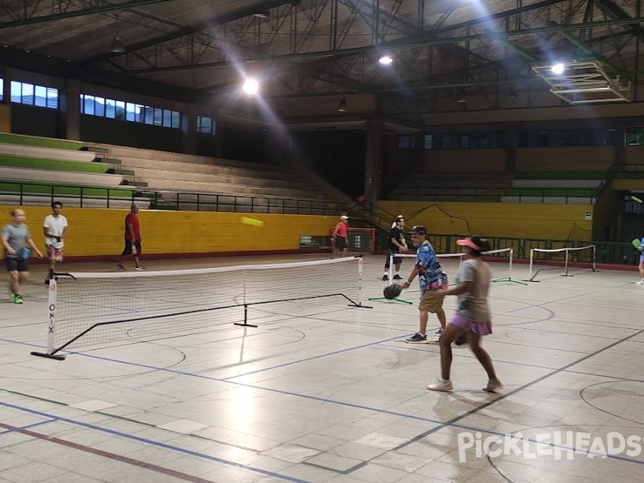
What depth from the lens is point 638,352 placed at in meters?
11.5

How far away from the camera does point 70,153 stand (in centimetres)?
3437

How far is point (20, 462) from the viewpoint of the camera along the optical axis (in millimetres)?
5549

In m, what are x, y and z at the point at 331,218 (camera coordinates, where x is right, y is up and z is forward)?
(0.54, 1.38, 41.23)

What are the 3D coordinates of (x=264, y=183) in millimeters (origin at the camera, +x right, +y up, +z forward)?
(-3681, 3658, 43918)

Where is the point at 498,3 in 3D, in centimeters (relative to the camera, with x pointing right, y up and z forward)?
(780, 1054, 3080)

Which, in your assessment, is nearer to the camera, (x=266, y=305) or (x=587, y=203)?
(x=266, y=305)

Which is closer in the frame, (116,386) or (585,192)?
(116,386)

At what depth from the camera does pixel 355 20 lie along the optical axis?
31934 millimetres

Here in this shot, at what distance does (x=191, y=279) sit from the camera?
2149 centimetres

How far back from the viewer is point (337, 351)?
1068 centimetres

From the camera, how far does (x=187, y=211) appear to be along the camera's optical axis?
31628 millimetres

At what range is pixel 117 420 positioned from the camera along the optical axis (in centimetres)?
677

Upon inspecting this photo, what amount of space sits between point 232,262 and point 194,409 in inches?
882

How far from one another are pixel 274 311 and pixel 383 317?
92.0 inches

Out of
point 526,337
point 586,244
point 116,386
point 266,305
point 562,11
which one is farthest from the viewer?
point 586,244

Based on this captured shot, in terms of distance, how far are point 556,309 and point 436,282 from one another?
708cm

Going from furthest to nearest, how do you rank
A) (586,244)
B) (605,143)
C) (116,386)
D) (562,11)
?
(605,143), (586,244), (562,11), (116,386)

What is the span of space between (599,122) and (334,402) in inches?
1686

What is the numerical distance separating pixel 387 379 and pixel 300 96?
3376cm

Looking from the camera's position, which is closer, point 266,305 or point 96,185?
point 266,305

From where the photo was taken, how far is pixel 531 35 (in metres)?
36.6

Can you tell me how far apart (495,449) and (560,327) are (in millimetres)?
8441
